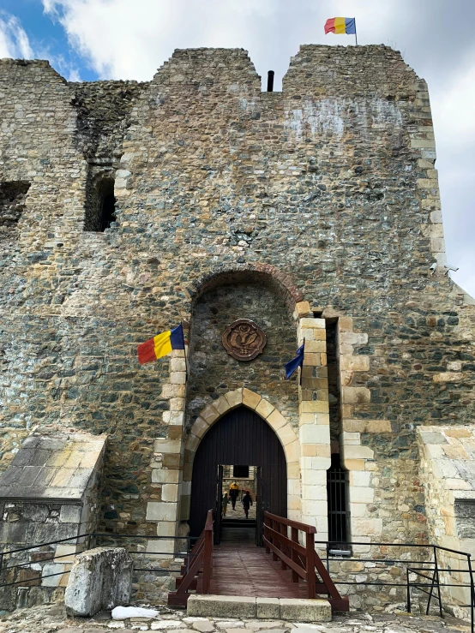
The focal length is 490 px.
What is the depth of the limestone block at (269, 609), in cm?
508.2
